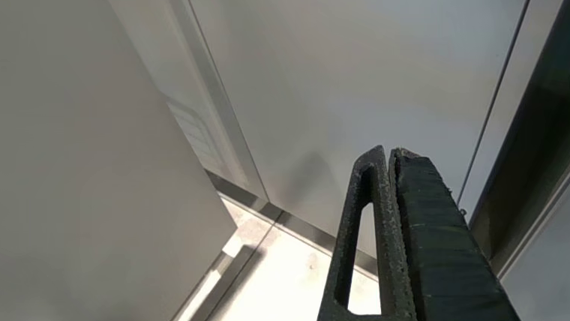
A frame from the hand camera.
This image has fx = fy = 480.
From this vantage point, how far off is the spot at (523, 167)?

Somewhere near 0.397 m.

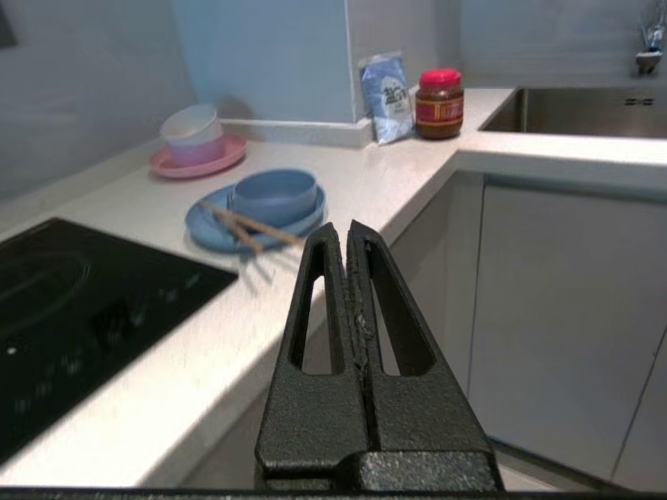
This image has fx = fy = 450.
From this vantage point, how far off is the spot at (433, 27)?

Somewhere near 1.063 m.

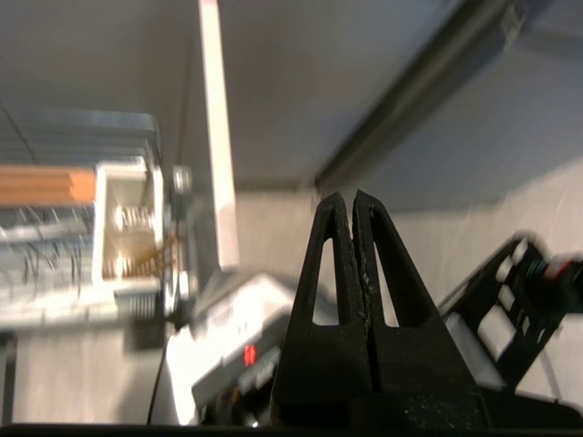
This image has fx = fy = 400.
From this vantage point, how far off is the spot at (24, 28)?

Somewhere near 0.504 m.

